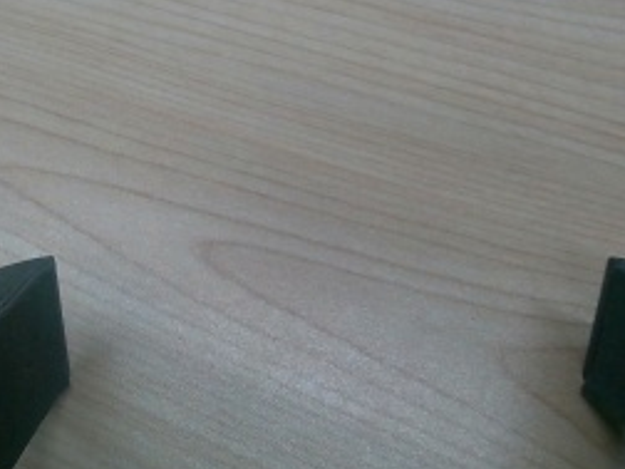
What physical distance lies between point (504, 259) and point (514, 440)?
3.4 cm

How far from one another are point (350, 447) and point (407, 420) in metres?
0.011

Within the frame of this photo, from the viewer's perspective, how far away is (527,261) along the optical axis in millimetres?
108

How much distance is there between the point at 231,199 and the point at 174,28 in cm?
5.2

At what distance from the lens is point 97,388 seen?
0.092 m

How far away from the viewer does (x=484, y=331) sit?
101mm

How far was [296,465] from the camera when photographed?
0.291ft

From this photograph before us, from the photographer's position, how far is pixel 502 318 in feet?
0.337

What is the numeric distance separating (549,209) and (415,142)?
0.031 metres

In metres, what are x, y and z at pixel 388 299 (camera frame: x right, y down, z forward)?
(0.014, 0.012, 0.103)

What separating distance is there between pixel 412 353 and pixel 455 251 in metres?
0.023

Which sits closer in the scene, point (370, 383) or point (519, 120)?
point (370, 383)

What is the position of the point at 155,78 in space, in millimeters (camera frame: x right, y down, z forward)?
(-37, -37, 124)

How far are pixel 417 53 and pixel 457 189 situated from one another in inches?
1.51

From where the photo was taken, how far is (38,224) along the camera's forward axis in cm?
10.6

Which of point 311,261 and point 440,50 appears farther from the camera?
point 440,50

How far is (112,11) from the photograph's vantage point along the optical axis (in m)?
0.133

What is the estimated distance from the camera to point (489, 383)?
97mm

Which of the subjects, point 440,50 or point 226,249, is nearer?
point 226,249

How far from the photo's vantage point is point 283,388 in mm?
94

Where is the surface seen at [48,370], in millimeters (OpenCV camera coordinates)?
(-38, 20, 75)
